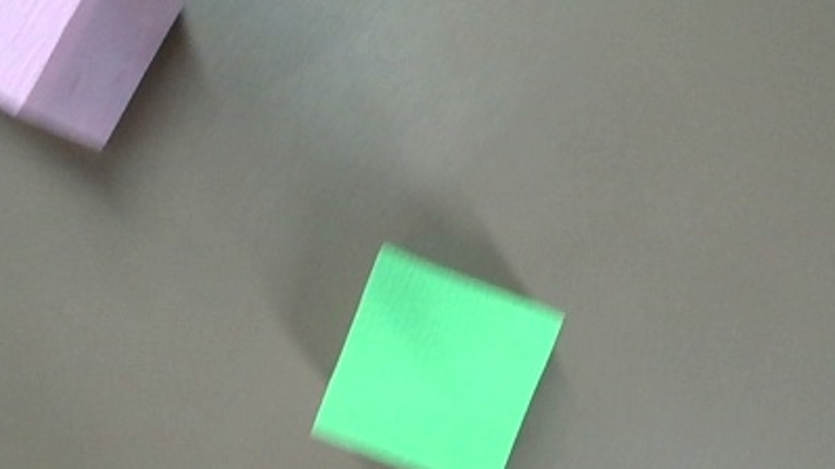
Q1. distance from camera to the green block?
1: 113 millimetres
2: 248 millimetres
A1. 2

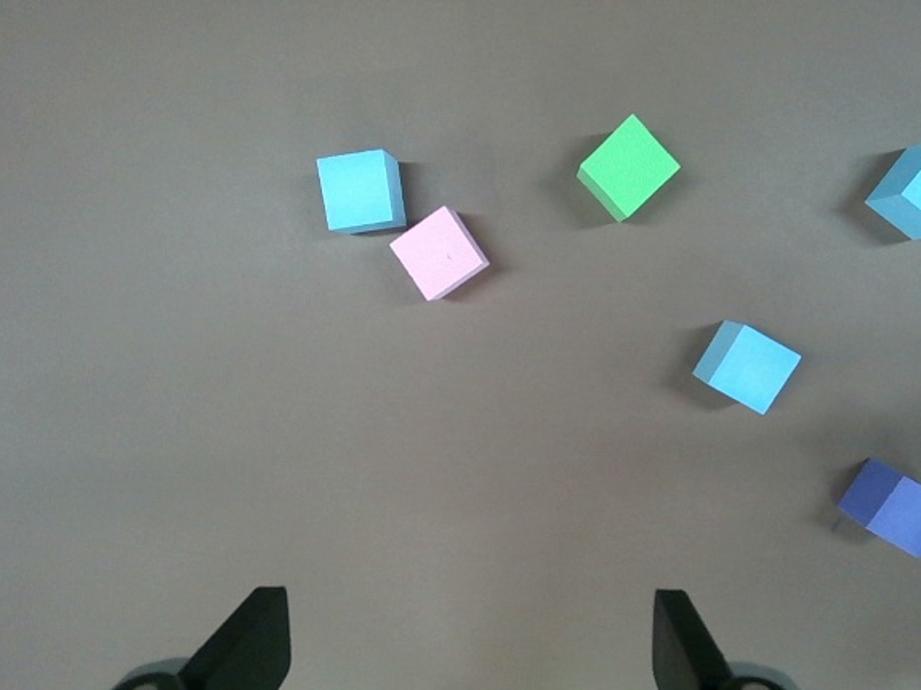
Q2. distance from camera to the purple block @ (900, 511)?
1: 313 millimetres
2: 174 millimetres
3: 563 millimetres
A2. 3

